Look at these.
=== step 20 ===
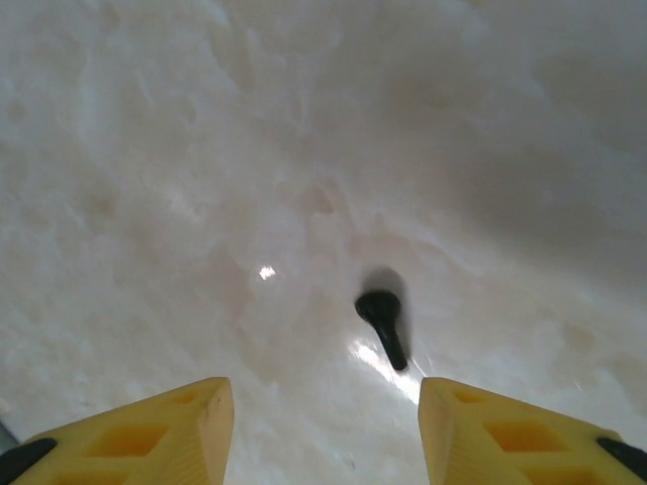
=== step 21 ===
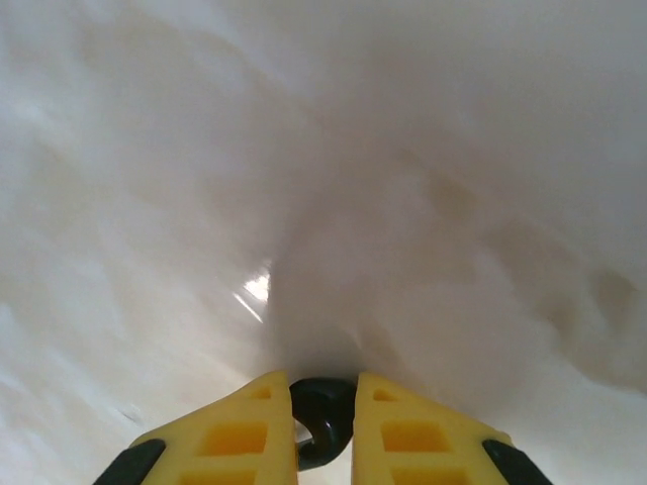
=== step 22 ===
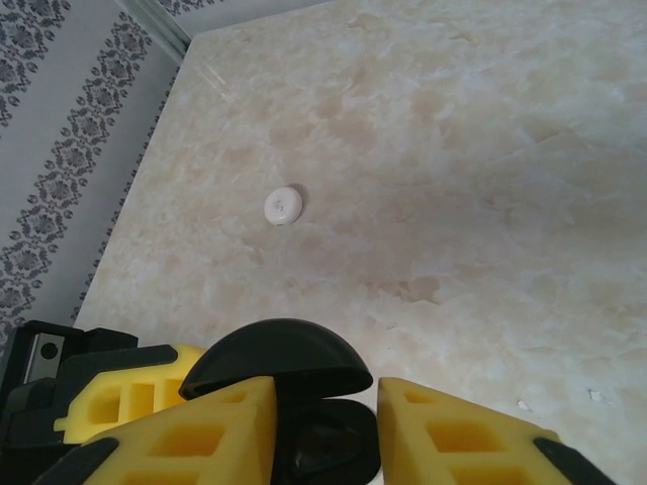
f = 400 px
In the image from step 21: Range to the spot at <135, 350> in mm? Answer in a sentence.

The scene depth at the spot at <135, 350> is 101 mm.

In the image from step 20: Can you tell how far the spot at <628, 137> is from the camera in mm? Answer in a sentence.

The distance from the camera to the spot at <628, 137> is 109 mm.

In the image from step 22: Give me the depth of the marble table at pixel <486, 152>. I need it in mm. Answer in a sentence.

The marble table at pixel <486, 152> appears at a camera distance of 406 mm.

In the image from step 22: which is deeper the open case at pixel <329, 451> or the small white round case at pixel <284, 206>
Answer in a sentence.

Of the open case at pixel <329, 451> and the small white round case at pixel <284, 206>, the one farther from the camera is the small white round case.

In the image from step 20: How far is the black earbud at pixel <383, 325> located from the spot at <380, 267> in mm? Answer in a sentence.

As the crow flies, the black earbud at pixel <383, 325> to the spot at <380, 267> is 21 mm.

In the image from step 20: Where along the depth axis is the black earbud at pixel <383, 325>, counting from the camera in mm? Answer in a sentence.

The black earbud at pixel <383, 325> appears at a camera distance of 139 mm.

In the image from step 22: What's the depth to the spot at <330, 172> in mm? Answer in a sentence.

The spot at <330, 172> lies at roughly 486 mm from the camera.

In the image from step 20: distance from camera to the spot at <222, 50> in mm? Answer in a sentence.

In camera coordinates, the spot at <222, 50> has a depth of 150 mm.

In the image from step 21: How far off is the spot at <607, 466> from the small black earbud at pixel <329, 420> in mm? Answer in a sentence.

The estimated distance from the spot at <607, 466> to the small black earbud at pixel <329, 420> is 63 mm.

